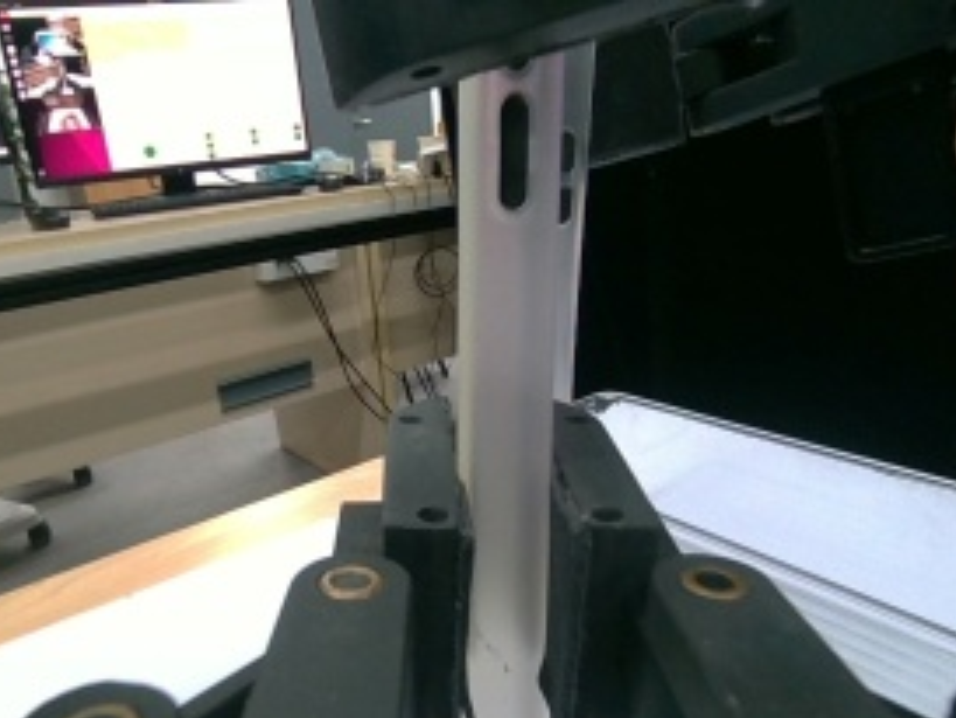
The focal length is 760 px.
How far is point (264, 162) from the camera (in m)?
1.792
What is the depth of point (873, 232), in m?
0.148
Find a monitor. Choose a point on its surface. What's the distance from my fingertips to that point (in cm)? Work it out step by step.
Where the fingertips would meet: pixel (476, 470), depth ≈ 11.4 cm
Monitor: pixel (155, 82), depth ≈ 164.1 cm
Ahead = object depth - fingertip depth = 164.1 - 11.4 = 152.7 cm
Right of the fingertips ≈ -56.6 cm
Down from the fingertips ≈ -74.1 cm
Distance = √(ahead² + right² + down²) = √(152.7² + (-56.6)² + (-74.1)²) = 178.9 cm
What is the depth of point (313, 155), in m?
1.838
